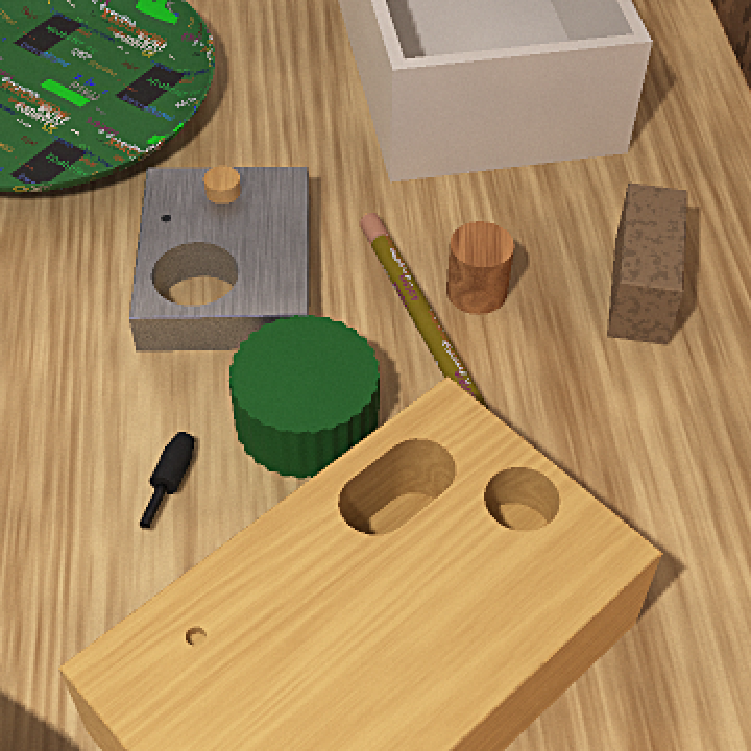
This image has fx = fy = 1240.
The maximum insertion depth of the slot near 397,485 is 33 mm.
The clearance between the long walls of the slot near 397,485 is 24 mm.
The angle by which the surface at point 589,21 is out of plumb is 0 degrees.
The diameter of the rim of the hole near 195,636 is 6 mm.
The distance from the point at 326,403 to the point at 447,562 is 86 mm.
